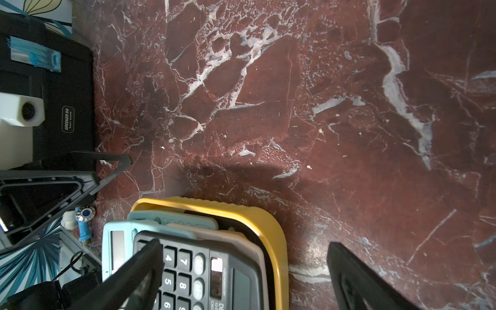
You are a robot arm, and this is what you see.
the storage box at column 268, row 228 separation from fingertips - 8.8 centimeters
